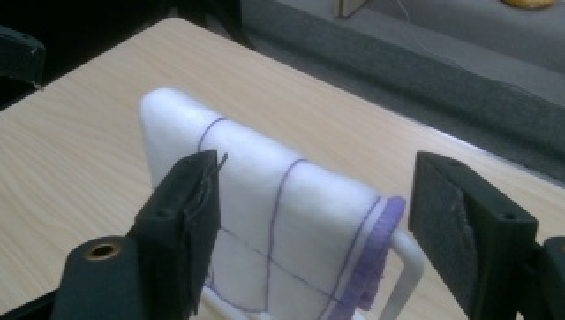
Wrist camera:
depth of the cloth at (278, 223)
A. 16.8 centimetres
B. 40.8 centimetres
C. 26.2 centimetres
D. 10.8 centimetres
A

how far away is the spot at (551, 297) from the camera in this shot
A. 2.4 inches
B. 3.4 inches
A

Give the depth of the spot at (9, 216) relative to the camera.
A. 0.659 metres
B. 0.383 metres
B

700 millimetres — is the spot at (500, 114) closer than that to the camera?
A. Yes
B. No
B

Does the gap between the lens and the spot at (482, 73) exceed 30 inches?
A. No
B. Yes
B

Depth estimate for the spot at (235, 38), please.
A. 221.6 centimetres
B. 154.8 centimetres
B

